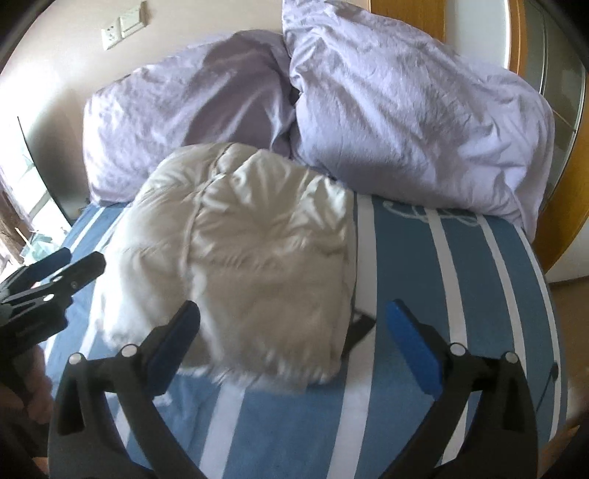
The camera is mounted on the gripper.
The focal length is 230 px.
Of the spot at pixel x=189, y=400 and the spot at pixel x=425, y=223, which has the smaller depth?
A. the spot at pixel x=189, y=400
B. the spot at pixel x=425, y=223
A
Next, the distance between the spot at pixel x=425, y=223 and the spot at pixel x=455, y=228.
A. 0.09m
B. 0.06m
B
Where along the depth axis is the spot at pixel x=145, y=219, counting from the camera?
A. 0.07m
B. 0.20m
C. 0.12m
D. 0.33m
B
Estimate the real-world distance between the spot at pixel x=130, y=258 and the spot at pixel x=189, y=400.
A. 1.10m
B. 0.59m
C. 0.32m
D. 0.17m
D
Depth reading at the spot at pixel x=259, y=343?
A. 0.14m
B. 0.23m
A
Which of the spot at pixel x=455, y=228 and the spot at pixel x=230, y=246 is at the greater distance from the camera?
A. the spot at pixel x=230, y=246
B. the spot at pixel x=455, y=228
B
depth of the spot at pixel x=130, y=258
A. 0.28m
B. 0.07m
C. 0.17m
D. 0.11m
C
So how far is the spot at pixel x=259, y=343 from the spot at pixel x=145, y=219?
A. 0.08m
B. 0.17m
B
